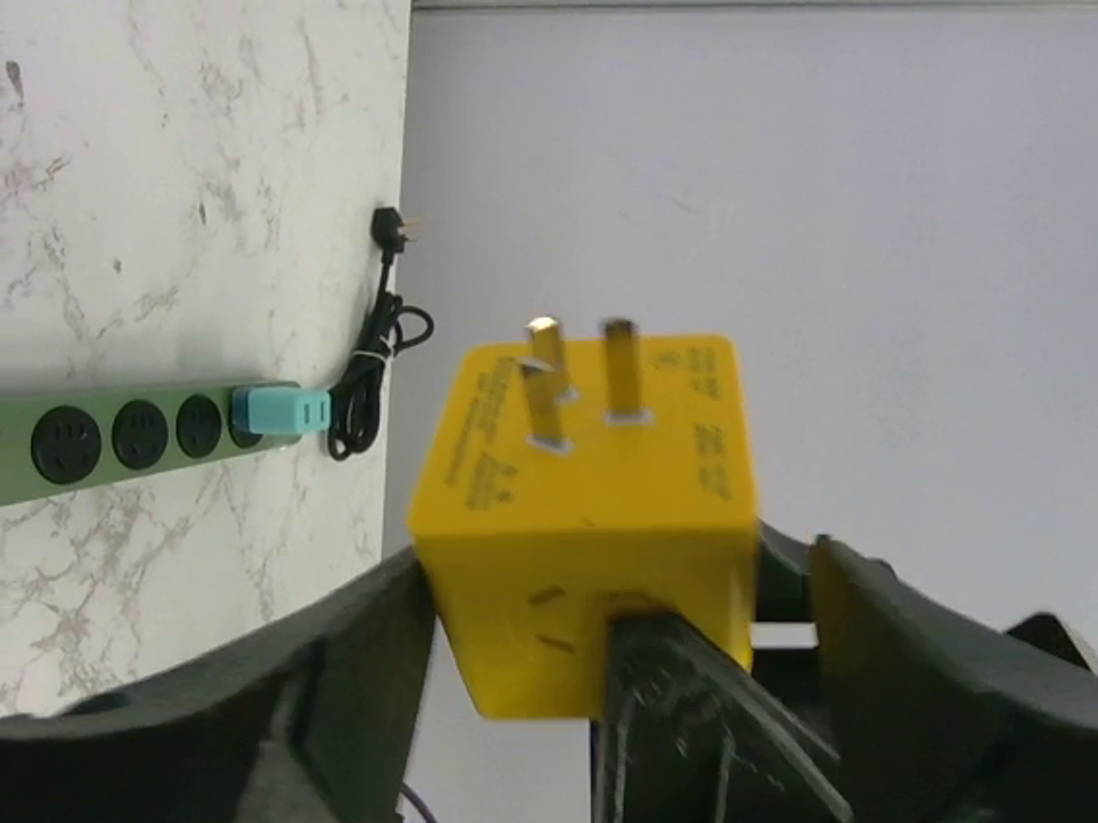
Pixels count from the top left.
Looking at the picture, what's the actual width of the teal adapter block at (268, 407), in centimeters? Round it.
3 cm
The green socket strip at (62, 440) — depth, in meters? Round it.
0.35 m
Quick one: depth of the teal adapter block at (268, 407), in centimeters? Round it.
46 cm
